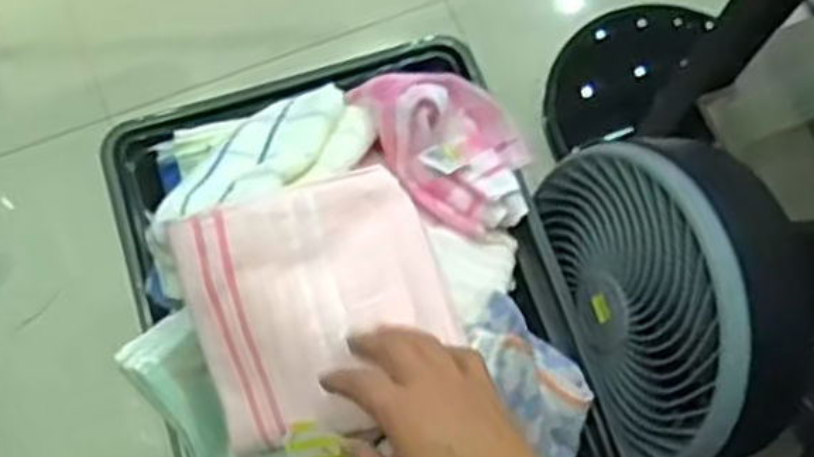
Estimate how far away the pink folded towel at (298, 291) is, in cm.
67.7
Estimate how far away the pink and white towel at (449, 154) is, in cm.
75.7
